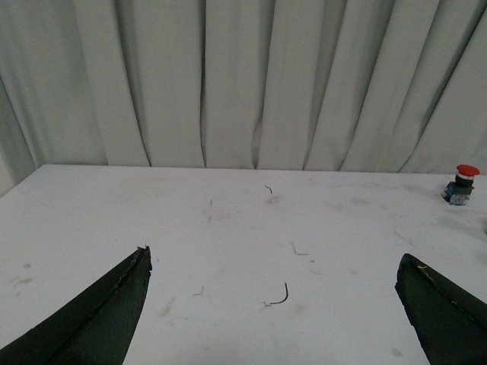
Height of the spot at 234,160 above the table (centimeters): 2.5
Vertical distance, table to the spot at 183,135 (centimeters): 8.6
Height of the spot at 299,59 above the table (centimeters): 24.8
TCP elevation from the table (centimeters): 25.5
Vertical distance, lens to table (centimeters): 32.4
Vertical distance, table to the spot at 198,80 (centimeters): 20.4
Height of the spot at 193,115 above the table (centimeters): 13.5
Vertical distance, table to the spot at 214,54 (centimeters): 25.2
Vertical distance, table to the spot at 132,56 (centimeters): 24.2
